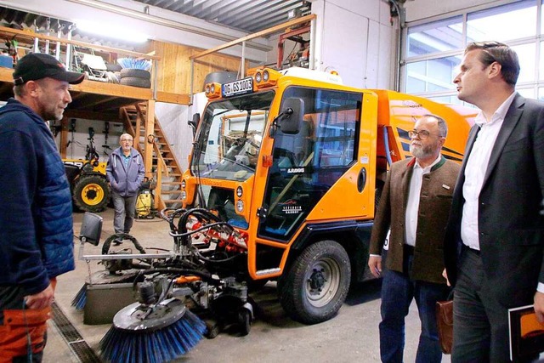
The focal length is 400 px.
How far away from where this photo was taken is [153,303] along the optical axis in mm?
2662

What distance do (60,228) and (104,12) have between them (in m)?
9.36

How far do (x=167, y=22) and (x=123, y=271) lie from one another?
857 cm

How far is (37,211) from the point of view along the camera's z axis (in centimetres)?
156

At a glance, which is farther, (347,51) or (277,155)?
(347,51)

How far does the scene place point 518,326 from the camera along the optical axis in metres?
1.36

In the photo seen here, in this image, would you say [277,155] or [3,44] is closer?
[277,155]

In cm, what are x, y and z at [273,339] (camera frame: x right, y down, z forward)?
(1, 122, 307)

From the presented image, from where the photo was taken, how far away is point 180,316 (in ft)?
8.59

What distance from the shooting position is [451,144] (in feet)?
14.7

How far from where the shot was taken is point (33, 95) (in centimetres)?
166

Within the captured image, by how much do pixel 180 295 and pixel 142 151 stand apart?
7.58 m

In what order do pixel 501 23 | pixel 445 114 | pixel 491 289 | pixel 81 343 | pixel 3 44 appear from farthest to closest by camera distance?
pixel 3 44
pixel 501 23
pixel 445 114
pixel 81 343
pixel 491 289

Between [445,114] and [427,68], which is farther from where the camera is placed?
[427,68]

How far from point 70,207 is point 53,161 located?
0.21 meters

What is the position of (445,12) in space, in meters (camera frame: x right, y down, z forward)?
(3.58, -3.48, 8.23)

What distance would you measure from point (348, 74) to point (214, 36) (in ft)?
16.2

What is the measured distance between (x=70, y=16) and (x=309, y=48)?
567cm

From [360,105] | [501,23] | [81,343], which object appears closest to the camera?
[81,343]

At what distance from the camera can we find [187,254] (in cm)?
327

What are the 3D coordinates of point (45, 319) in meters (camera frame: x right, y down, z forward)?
(-0.91, 0.55, 1.60)

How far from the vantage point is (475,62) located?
1589 millimetres

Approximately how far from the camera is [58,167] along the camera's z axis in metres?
1.64
